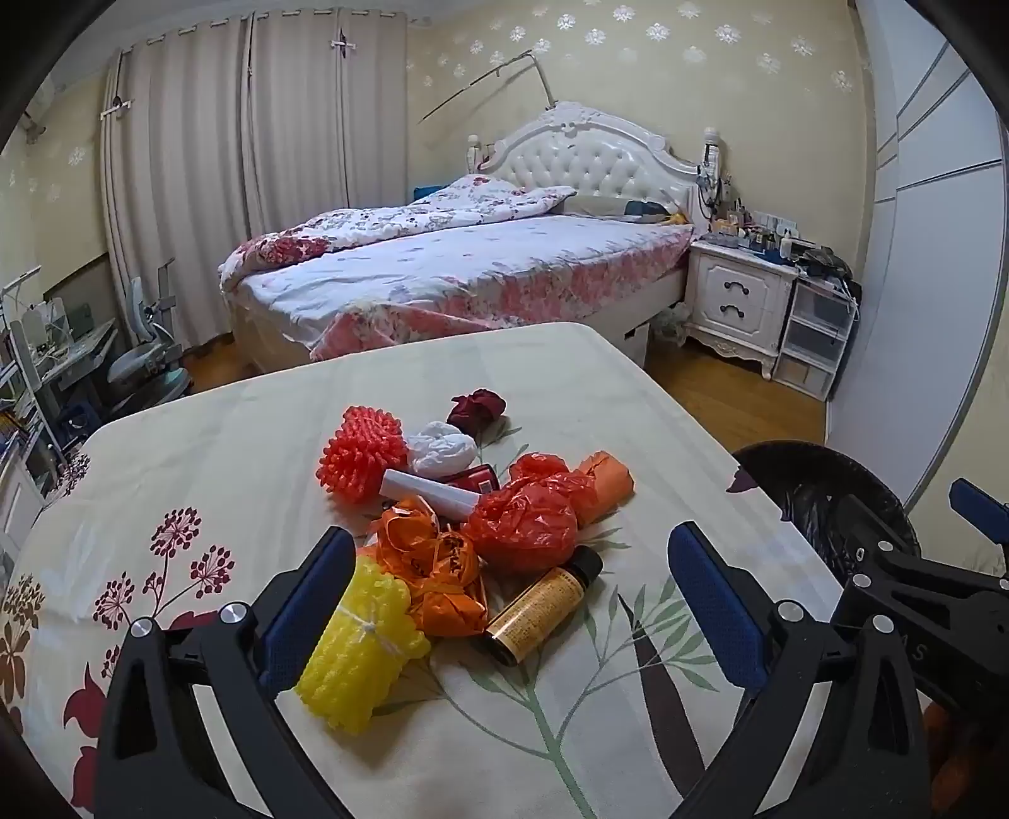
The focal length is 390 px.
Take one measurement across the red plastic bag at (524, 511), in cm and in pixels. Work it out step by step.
Actual span ≈ 4.8 cm
Edge pixels: (492, 492), (576, 543)
Apparent span = sqrt((576 - 492)^2 + (543 - 492)^2) = 98 px
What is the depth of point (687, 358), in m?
1.717
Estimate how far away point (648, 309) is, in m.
1.449
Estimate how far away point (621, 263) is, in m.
1.142
